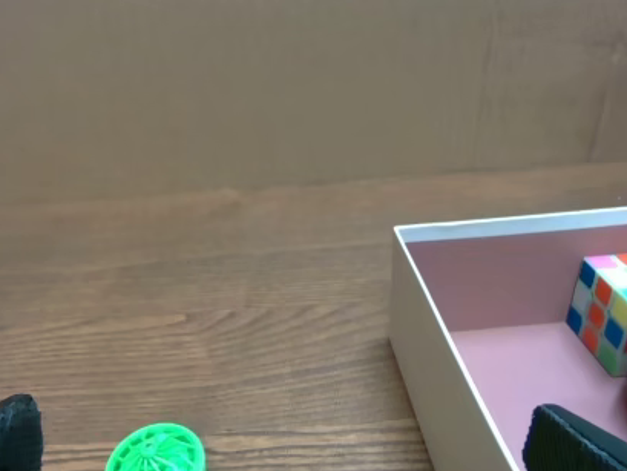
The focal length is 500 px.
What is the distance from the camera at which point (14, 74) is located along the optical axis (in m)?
0.52

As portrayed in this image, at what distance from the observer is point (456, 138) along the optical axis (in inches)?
23.61

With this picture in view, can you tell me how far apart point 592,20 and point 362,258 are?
367 millimetres

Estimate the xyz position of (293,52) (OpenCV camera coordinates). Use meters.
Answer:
(-0.022, -0.196, 0.537)

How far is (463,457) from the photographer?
21.6 centimetres

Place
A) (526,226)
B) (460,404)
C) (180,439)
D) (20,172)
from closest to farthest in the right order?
(460,404) < (180,439) < (526,226) < (20,172)

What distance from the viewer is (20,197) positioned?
59.3cm

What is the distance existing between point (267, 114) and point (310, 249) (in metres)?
0.18

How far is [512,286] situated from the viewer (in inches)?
13.73

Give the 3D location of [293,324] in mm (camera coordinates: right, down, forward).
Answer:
(-16, 68, 380)

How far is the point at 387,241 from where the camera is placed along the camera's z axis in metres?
0.48

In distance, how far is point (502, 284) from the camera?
347mm

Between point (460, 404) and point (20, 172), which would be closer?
point (460, 404)

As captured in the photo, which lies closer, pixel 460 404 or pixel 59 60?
pixel 460 404

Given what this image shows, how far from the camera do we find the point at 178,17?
0.51 m

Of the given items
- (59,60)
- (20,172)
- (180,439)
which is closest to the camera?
(180,439)

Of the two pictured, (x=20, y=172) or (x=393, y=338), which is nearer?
(x=393, y=338)

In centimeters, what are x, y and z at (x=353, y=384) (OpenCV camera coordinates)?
(2.6, 9.7, 32.6)

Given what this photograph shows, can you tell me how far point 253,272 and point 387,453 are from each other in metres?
0.21

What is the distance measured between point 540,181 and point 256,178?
330mm

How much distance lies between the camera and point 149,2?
50.0 centimetres

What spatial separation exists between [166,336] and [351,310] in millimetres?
144

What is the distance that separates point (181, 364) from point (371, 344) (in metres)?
0.14
